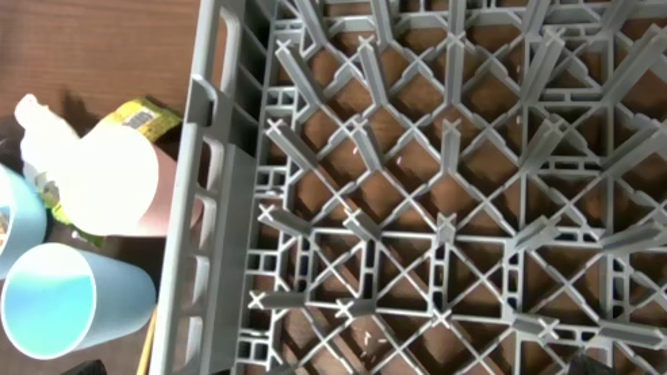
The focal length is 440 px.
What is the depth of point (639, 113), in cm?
30.4
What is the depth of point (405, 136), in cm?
32.6
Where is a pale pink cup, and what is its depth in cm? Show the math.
Location: (115, 183)
Opposite edges: (114, 235), (118, 125)
Size in pixels = sqrt((118 - 114)^2 + (235 - 125)^2) = 110 px
Actual size: about 7.6 cm
Distance from the camera = focal length * actual size / size in pixels = 440 * 7.6 / 110 = 30.4 cm
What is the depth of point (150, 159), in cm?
29.3
